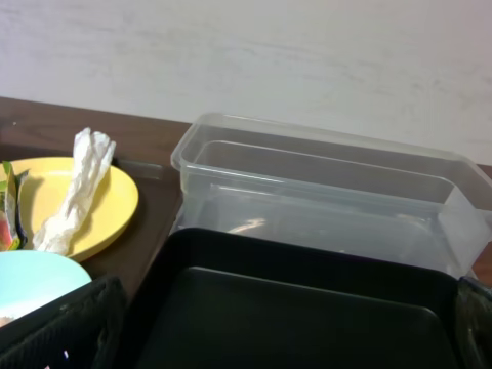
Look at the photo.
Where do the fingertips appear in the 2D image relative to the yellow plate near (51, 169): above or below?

below

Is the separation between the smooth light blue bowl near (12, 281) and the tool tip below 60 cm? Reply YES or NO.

YES

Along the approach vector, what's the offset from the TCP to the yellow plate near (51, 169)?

28.5 cm

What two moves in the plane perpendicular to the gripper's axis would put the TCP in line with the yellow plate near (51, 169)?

27.5 cm to the left, then 7.5 cm down

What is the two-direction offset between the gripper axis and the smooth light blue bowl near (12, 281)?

19.5 cm to the left, then 9.1 cm down

